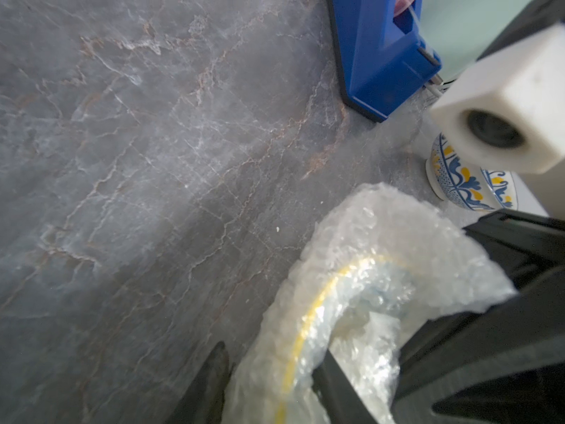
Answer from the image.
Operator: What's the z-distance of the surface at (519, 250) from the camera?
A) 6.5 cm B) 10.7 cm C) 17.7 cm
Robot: B) 10.7 cm
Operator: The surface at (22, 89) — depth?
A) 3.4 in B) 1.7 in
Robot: A) 3.4 in
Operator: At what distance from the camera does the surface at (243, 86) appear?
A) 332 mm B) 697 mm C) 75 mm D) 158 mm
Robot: D) 158 mm
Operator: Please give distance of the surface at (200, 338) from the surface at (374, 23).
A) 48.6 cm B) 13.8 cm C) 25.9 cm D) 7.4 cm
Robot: C) 25.9 cm
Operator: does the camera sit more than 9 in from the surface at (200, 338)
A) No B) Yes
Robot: A) No
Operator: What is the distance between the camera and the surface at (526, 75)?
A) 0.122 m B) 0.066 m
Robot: B) 0.066 m
